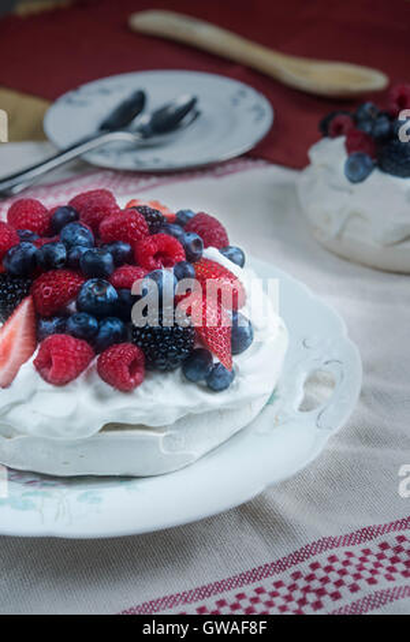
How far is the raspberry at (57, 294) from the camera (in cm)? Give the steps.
Edge pixels: (31, 289), (80, 289)
True size ~ 1.9 cm
Size in the image = 80 - 31 = 49 px
Focal length ~ 1260 px
Depth = focal length * true size / size in the image = 1260 * 1.9 / 49 = 48.9 cm
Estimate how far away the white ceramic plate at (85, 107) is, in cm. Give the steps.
Edge pixels: (43, 121), (273, 121)
True size ~ 13.7 cm
Size in the image = 273 - 43 = 230 px
Depth = focal length * true size / size in the image = 1260 * 13.7 / 230 = 75.1 cm
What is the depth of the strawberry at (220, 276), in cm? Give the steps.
Edge pixels: (194, 267), (244, 296)
True size ~ 2.3 cm
Size in the image = sqrt((244 - 194)**2 + (296 - 267)**2) = 58 px
Depth = focal length * true size / size in the image = 1260 * 2.3 / 58 = 50.0 cm
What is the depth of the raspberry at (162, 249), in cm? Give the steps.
Edge pixels: (133, 252), (185, 252)
True size ~ 2.0 cm
Size in the image = 185 - 133 = 52 px
Depth = focal length * true size / size in the image = 1260 * 2.0 / 52 = 48.5 cm
